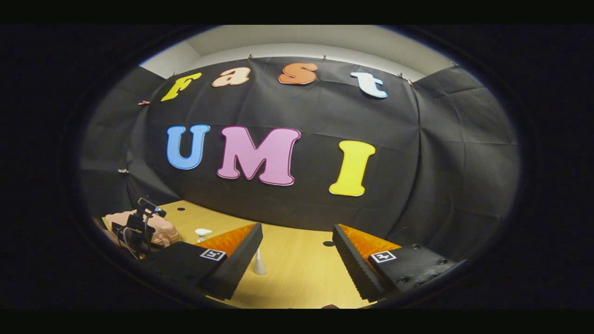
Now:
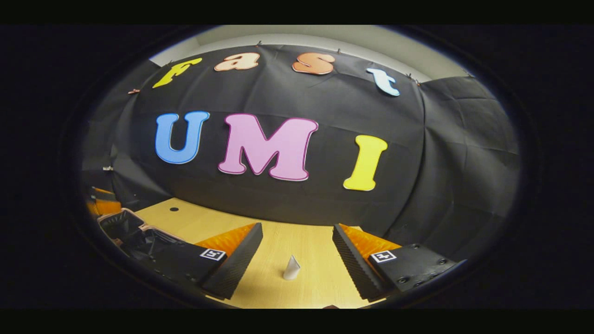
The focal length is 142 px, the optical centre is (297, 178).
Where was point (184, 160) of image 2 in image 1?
[190, 166]
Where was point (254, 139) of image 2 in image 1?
[245, 148]
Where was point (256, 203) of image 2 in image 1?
[249, 206]
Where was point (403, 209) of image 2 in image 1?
[402, 216]
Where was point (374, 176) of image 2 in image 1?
[363, 181]
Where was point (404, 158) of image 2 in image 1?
[398, 161]
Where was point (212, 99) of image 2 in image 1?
[211, 113]
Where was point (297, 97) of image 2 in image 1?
[282, 108]
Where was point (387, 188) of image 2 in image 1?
[380, 193]
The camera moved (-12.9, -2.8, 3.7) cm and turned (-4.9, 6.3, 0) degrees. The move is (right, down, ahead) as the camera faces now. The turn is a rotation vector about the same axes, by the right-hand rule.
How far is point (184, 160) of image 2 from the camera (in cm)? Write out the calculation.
Same point in image 1: (190, 166)
Lens distortion: too large to triangulate
Depth by eye ≈ 52.2 cm
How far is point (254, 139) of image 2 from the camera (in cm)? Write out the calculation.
Same point in image 1: (245, 148)
Lens distortion: too large to triangulate
Depth by eye ≈ 52.3 cm
